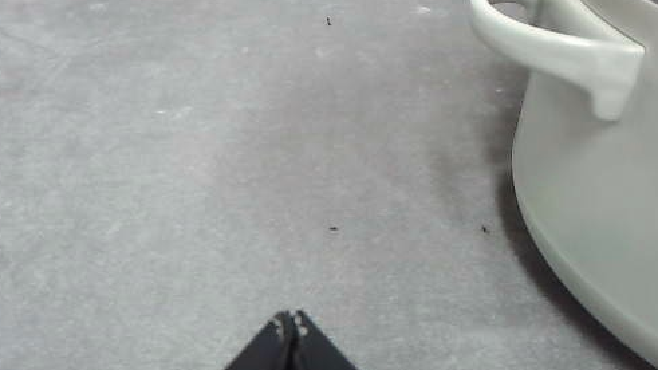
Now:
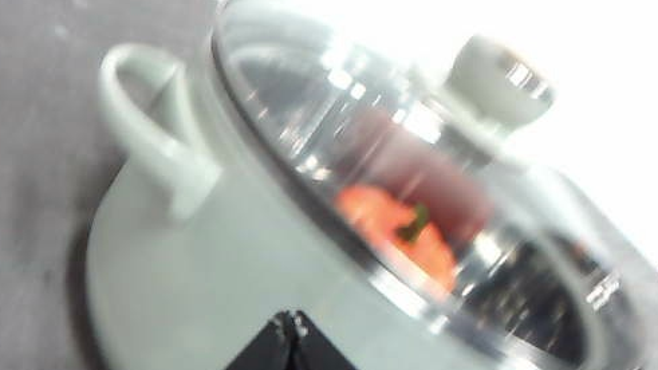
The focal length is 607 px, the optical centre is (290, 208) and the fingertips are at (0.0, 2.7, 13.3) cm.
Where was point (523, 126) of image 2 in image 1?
out of view
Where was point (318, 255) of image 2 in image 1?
out of view
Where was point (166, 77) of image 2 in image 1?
out of view
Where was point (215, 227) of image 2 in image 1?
out of view
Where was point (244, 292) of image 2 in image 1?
out of view
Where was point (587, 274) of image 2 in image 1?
out of view
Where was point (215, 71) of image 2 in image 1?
out of view
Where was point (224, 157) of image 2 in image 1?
[641, 32]
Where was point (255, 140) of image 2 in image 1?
out of view
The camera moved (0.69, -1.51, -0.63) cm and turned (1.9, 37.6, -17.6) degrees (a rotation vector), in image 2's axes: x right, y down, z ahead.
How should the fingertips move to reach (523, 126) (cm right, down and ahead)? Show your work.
Match in image 1: out of view, so can't triangulate
Estimated depth ≈ 25.3 cm
Right of the camera = (x - centre x) · depth / focal length = (523 - 290) · 25.3 / 607 = 9.7 cm
Down from the camera = (y - centre y) · depth / focal length = (126 - 208) · 25.3 / 607 = -3.4 cm
Offset = (right, down, depth) - fingertips = (9.7, -3.4, 25.3) - (0.0, 2.7, 13.3) = (9.7, -6.1, 12.0) cm
If I closed now, would that point be between the fingertips? no
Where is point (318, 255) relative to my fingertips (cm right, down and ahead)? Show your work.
Match in image 1: out of view, so can't triangulate
Estimated depth ≈ 19.2 cm
Right of the camera = (x - centre x) · depth / focal length = (318 - 290) · 19.2 / 607 = 0.9 cm
Down from the camera = (y - centre y) · depth / focal length = (255 - 208) · 19.2 / 607 = 1.5 cm
Offset = (right, down, depth) - fingertips = (0.9, 1.5, 19.2) - (0.0, 2.7, 13.3) = (0.9, -1.2, 5.9) cm
If I closed now, would that point be between the fingertips? no
